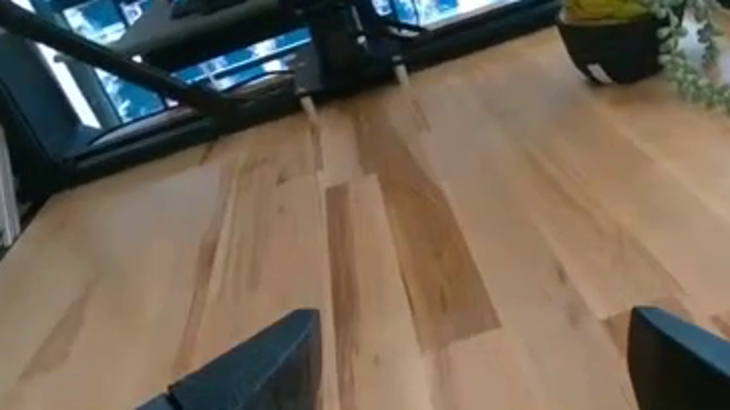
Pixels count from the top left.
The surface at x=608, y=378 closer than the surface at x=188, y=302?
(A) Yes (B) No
A
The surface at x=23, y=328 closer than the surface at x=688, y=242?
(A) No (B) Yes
A
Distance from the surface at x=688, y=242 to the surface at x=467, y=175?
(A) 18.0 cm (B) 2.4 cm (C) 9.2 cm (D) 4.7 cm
A
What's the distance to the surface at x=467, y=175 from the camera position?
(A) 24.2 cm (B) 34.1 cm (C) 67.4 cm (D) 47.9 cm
D
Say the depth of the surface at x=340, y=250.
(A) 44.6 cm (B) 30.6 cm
A
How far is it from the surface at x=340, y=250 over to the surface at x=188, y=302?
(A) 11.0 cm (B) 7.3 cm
A
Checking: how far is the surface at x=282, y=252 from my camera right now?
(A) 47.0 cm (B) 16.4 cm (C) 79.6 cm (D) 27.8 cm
A
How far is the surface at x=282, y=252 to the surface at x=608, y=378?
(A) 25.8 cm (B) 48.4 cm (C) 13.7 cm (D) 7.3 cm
A
